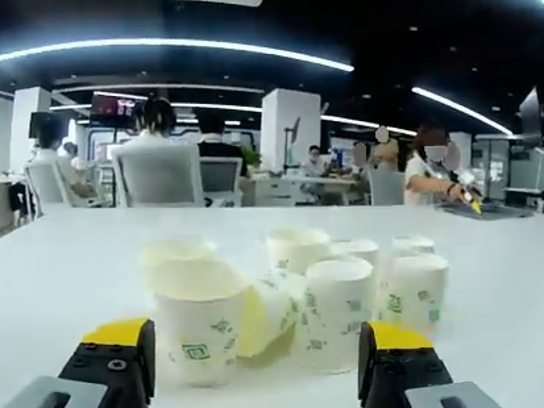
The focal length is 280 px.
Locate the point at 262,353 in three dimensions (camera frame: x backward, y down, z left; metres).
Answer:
(-0.211, 0.126, 0.007)

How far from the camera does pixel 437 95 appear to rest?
14.315 ft

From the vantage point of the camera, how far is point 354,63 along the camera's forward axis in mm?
3810

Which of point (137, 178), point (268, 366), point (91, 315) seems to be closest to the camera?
point (268, 366)

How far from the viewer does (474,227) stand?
74.4 centimetres

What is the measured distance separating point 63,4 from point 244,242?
3.565m

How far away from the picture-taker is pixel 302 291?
0.206m

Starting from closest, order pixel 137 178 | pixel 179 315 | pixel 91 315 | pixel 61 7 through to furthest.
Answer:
pixel 179 315
pixel 91 315
pixel 137 178
pixel 61 7

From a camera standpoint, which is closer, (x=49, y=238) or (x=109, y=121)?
(x=49, y=238)

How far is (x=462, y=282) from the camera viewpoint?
35.0 cm

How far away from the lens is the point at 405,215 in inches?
37.28

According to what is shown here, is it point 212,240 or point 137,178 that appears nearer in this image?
point 212,240

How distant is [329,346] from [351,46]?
395.0 cm

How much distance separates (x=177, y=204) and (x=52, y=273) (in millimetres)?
994

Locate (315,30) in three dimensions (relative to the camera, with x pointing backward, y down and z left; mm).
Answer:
(-2973, -2148, -558)

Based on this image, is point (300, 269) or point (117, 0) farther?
point (117, 0)

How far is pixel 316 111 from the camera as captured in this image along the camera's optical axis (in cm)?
558.6

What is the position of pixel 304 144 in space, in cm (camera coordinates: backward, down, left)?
(-553.9, -120.6, -66.8)

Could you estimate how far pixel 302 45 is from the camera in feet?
11.199

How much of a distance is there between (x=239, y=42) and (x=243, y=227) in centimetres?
358.9

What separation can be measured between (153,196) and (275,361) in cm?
120.7

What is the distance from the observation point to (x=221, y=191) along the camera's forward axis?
2.152 metres

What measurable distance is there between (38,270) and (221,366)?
337 millimetres
